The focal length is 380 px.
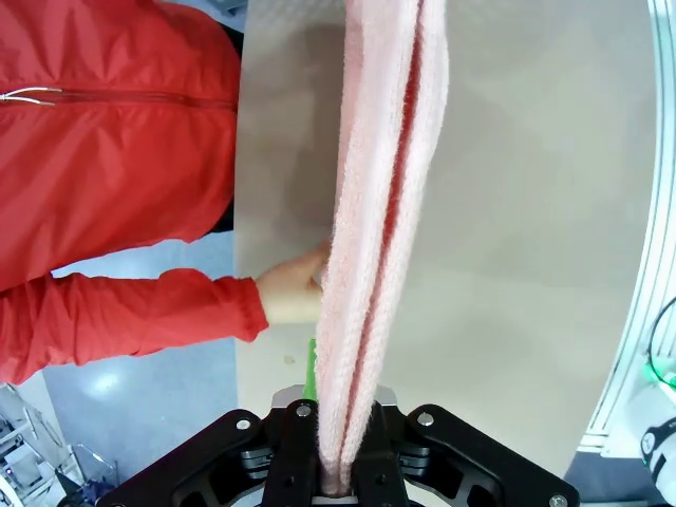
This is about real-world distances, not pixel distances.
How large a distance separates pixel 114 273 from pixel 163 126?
183.8 cm

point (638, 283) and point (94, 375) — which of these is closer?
point (638, 283)

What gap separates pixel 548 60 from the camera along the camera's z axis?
0.392 m

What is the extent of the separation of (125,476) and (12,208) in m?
3.147

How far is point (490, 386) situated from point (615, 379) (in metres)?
0.316

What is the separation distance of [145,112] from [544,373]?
2.034 ft

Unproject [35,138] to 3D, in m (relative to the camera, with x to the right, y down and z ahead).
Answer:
(-0.285, -0.114, 0.269)

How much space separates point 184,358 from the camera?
186.3 cm

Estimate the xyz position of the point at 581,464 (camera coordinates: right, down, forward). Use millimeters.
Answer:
(1218, 1022, 1442)

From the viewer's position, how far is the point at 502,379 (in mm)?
500

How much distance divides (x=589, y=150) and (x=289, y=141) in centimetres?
40.8

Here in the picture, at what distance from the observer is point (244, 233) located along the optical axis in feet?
1.894

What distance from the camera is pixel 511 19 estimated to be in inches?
15.45

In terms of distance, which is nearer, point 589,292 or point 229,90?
point 589,292

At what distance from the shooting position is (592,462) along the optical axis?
1424mm

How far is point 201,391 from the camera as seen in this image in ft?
6.164

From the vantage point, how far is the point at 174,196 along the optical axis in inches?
19.35

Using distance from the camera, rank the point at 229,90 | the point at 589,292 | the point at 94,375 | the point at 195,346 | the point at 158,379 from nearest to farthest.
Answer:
the point at 589,292, the point at 229,90, the point at 195,346, the point at 158,379, the point at 94,375

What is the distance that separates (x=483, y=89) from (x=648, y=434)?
2.113ft

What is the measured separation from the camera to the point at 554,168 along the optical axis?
42.2cm

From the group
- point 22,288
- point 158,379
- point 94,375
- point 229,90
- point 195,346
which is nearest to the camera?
point 22,288

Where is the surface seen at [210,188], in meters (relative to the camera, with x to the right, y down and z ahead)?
(-0.191, -0.107, 0.551)

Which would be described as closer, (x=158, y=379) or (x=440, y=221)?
(x=440, y=221)
